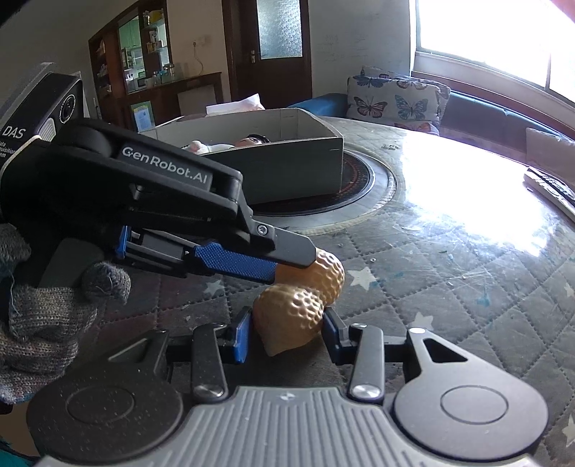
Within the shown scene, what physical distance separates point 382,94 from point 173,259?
166.8 centimetres

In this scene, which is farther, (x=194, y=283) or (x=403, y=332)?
(x=194, y=283)

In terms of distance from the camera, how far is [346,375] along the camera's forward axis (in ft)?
0.470

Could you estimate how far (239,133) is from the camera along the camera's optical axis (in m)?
0.408

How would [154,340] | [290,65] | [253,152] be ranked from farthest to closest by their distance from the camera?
1. [290,65]
2. [253,152]
3. [154,340]

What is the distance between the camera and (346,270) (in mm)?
209

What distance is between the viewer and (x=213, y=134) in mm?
398

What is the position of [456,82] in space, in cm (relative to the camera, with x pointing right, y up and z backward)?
(135.9, 135.4, -152.5)

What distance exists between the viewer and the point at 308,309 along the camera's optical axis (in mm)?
125

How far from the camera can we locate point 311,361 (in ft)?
0.499

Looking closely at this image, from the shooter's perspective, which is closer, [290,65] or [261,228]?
[261,228]

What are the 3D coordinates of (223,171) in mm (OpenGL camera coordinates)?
(-25, 30, -100)

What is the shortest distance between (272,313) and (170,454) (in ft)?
0.290

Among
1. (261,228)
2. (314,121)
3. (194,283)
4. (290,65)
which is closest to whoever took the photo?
(261,228)

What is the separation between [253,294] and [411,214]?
189 mm

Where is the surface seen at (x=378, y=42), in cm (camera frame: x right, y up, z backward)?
(65.0, 149.5, -141.2)

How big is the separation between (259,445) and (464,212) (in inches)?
12.77

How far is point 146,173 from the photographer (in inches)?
3.24

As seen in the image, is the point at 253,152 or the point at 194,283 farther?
the point at 253,152

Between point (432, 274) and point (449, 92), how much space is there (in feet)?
5.554

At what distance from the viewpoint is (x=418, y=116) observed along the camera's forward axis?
130.6 cm

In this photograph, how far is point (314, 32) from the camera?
1558 millimetres

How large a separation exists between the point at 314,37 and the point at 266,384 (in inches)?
88.92
